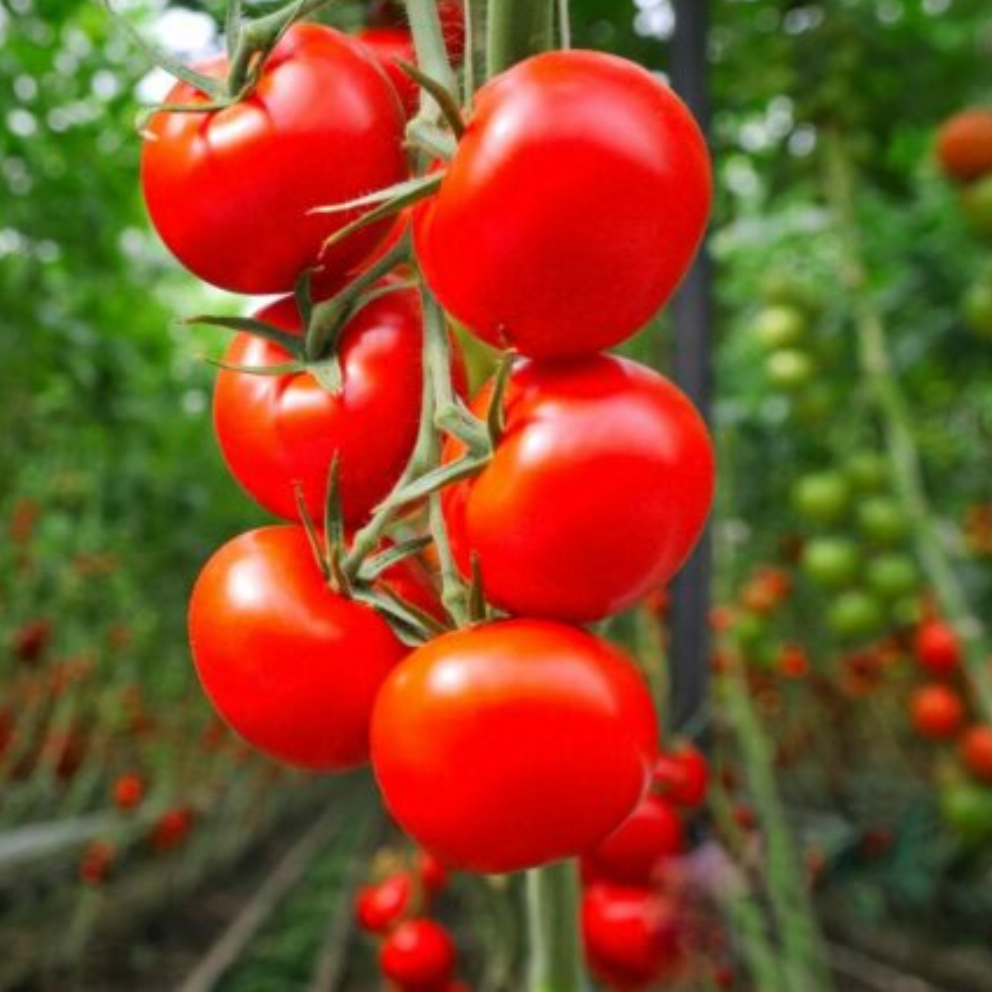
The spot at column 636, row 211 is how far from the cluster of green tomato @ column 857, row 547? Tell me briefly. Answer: ~1.295 metres
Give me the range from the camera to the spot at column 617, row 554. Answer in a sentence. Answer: It's 0.565 metres away.
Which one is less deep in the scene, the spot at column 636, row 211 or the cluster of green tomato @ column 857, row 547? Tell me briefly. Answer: the spot at column 636, row 211
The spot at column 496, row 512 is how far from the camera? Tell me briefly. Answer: 0.564 metres from the camera.
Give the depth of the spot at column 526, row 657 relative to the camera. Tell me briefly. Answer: Maybe 0.556 metres.
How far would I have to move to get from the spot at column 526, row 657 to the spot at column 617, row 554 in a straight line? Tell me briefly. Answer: Roughly 0.042 metres in a straight line.
